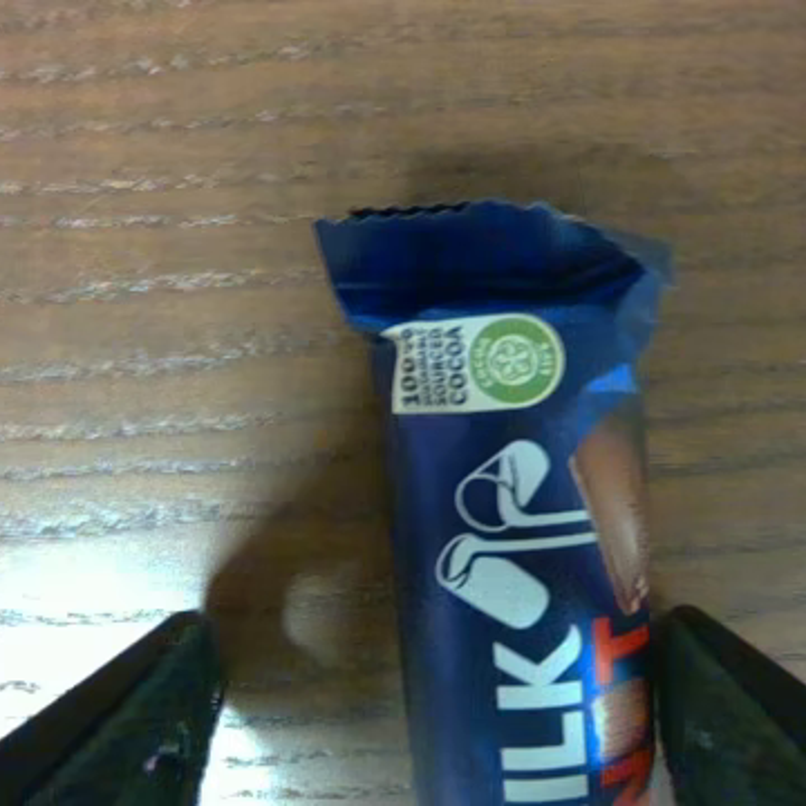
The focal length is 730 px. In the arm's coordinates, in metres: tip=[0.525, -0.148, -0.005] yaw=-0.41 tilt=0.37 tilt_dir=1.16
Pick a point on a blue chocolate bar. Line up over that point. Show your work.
Blue chocolate bar: pixel (513, 560)
Spot straight below the gripper: (426, 666)
Gap right in the image ≈ 0.009 m
Gap up in the image ≈ 0.019 m
Image right, in the arm's axes = (cos(yaw), sin(yaw)) = (cos(-0.41), sin(-0.41)) = (0.917, -0.399)
Image up, in the arm's axes = (-sin(yaw), cos(yaw)) = (0.399, 0.917)
Move = gap right × image right + gap up × image up = 0.009 × (0.917, -0.399) + 0.019 × (0.399, 0.917) = (0.016, 0.014) m
Target = tip + move = (0.525, -0.148) + (0.016, 0.014) = (0.541, -0.134) m
Length of the move = √(0.016² + 0.014²) = 0.021 m
Lined up before moving (within 0.02 m)? 0.021 ≥ 0.02, so no
